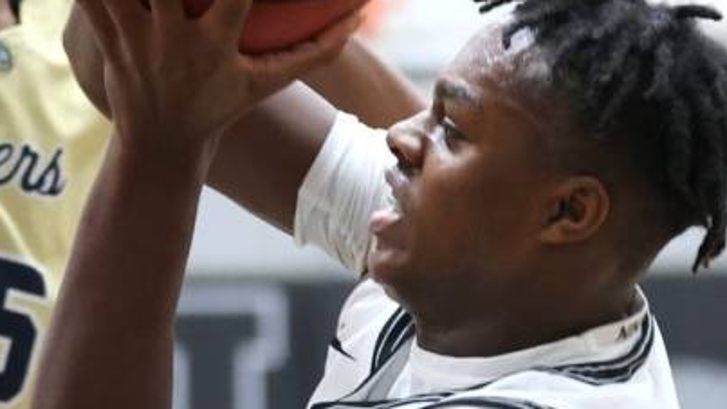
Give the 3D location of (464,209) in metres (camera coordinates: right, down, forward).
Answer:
(0.09, 0.01, 1.90)

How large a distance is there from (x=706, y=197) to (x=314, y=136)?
1.63 ft

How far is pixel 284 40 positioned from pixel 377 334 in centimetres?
60

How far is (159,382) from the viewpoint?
5.23 feet

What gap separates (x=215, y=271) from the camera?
28.3 feet

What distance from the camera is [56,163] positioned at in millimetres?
3179

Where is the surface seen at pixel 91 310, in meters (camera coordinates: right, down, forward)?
(-0.21, 0.08, 1.58)

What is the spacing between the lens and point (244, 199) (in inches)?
89.5

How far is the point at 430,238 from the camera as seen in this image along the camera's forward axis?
1.91 m

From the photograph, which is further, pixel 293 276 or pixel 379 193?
pixel 293 276

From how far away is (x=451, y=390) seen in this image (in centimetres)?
194

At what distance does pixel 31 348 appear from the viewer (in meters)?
3.10

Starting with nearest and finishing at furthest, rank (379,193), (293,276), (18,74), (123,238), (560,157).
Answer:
(123,238) < (560,157) < (379,193) < (18,74) < (293,276)

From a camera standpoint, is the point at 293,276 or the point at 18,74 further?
the point at 293,276

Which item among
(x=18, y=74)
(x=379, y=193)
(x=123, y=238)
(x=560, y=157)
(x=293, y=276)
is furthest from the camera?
(x=293, y=276)

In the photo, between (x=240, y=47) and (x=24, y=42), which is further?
(x=24, y=42)

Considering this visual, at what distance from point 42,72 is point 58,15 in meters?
0.17

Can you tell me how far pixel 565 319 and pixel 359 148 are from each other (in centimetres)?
39

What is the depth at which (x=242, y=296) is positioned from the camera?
7912 mm

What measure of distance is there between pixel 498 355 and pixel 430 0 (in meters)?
8.70

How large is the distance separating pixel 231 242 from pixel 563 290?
8.18 m

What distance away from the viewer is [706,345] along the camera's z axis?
8.56m

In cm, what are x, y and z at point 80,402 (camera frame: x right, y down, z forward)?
(-22, 15, 157)
